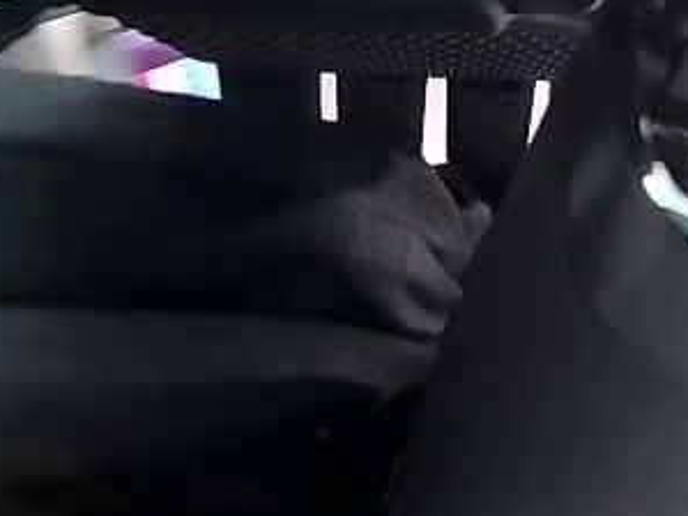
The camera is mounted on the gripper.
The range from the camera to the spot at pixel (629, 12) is 7.1 centimetres.
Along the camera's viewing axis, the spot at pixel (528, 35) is 12.4 centimetres out.
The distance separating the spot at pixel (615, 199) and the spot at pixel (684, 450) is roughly 3.4 centimetres.
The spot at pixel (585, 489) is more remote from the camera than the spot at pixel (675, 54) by 2.1 centimetres.
